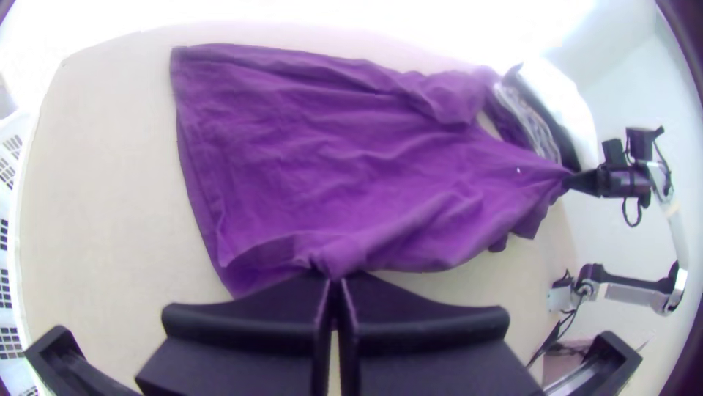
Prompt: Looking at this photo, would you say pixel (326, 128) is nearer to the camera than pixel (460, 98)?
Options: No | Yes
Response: Yes

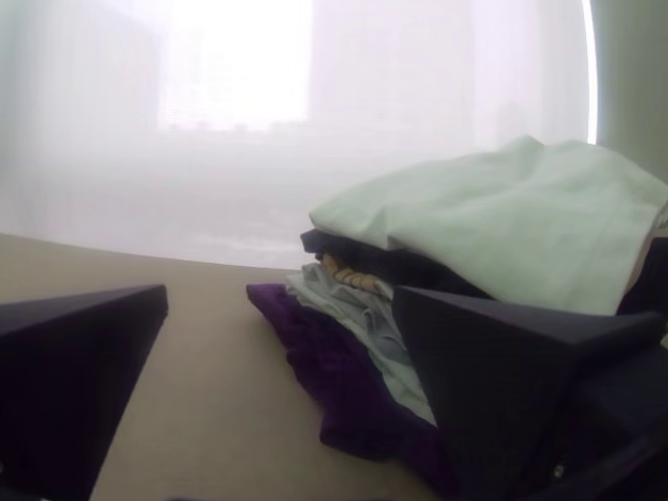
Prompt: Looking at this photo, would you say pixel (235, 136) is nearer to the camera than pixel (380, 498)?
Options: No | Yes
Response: No

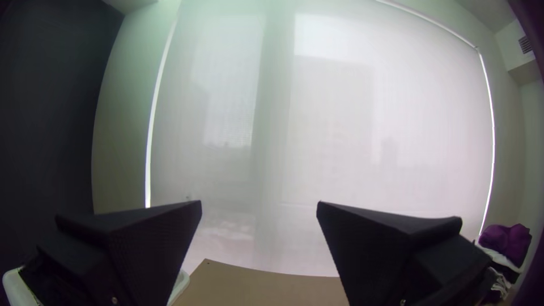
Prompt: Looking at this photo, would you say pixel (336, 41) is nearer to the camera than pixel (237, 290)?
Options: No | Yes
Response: No

